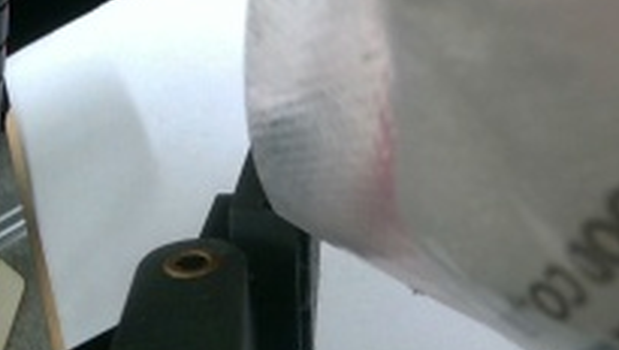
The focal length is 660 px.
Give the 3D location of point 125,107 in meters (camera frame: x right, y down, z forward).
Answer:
(-0.096, -0.036, 0.350)

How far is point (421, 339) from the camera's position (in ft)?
0.753

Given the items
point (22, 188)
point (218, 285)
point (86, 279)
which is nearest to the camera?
point (218, 285)

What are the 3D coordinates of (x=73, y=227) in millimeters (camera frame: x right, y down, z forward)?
(-109, 24, 316)

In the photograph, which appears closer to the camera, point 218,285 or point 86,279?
point 218,285

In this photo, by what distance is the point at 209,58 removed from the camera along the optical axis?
0.349 metres

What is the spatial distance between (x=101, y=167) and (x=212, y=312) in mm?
278

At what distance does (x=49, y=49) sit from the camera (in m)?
0.400

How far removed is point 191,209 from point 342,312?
0.293 feet

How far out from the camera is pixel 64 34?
403 mm

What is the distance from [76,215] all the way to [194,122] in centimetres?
7.0

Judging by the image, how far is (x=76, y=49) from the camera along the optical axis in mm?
391

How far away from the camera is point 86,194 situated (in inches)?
12.79

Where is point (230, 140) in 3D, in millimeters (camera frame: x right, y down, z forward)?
(-36, -17, 312)

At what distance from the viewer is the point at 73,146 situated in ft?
1.139

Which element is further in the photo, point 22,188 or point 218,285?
point 22,188

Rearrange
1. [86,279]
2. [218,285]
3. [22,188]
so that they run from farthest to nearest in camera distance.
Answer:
[22,188] → [86,279] → [218,285]

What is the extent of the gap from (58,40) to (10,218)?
36.90 inches

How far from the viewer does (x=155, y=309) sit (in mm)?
70

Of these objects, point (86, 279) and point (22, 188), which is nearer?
point (86, 279)

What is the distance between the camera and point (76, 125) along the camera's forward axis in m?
0.355

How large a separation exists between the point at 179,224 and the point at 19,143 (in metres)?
0.129

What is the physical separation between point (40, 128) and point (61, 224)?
0.237 feet
